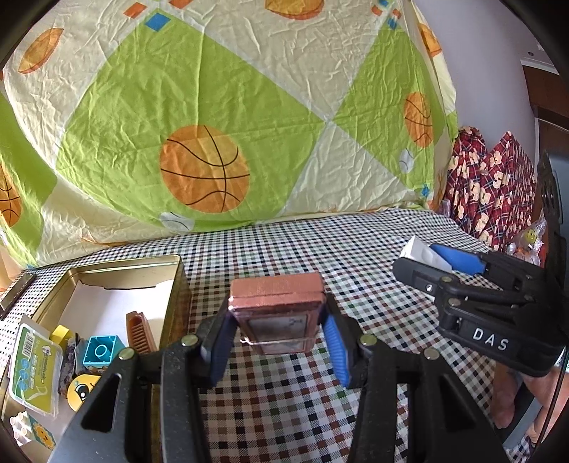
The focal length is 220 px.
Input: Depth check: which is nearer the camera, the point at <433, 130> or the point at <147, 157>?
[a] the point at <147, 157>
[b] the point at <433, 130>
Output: a
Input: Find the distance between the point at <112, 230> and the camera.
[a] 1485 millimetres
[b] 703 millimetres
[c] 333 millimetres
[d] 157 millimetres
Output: c
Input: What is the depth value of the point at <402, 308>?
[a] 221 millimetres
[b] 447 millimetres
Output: a
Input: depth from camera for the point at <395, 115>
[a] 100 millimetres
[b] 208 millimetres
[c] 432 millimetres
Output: c
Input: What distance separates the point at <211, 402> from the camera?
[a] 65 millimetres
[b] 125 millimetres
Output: b
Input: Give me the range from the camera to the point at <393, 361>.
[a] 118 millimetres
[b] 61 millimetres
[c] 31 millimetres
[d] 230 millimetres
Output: b
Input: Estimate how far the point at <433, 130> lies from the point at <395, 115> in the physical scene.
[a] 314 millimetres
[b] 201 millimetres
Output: b
